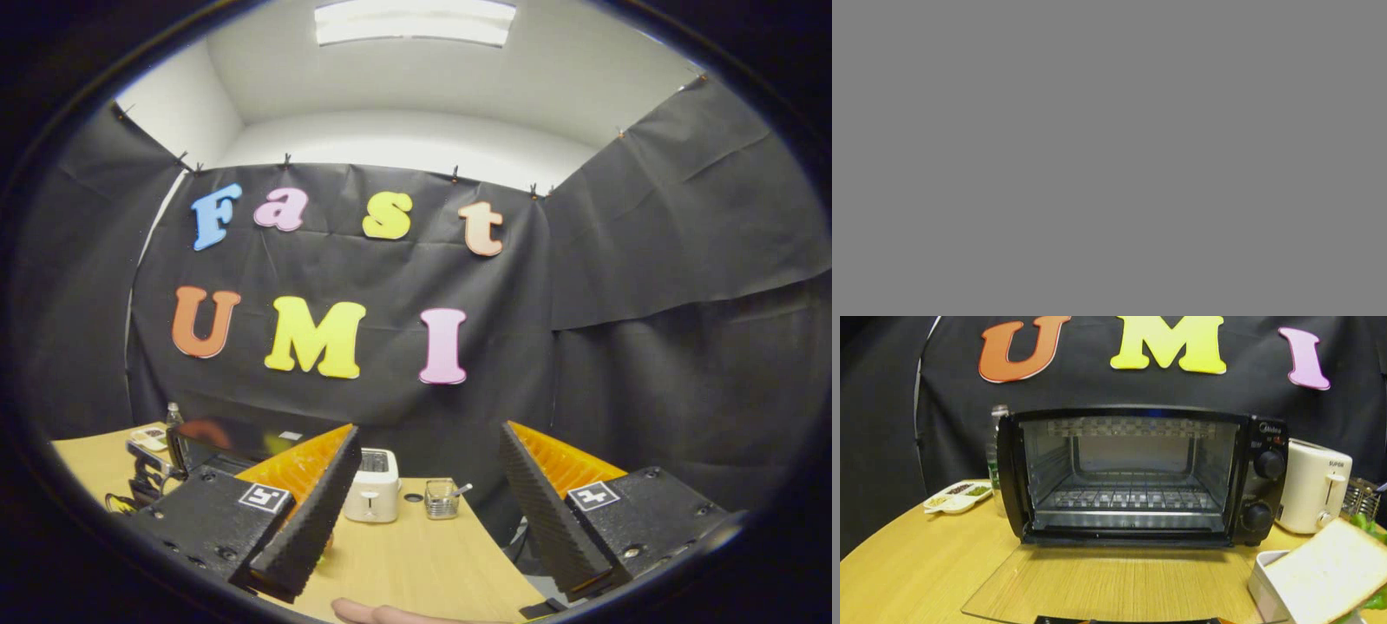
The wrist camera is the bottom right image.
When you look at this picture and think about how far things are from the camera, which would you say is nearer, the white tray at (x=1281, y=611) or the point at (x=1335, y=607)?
point at (x=1335, y=607)
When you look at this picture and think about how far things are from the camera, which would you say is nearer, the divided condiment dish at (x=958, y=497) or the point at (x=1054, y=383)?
divided condiment dish at (x=958, y=497)
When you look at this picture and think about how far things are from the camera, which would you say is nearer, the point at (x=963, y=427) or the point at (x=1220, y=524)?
point at (x=1220, y=524)
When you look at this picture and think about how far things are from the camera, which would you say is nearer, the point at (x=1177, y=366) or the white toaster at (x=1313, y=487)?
white toaster at (x=1313, y=487)
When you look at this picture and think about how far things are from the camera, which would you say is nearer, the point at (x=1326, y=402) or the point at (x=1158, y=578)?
point at (x=1158, y=578)
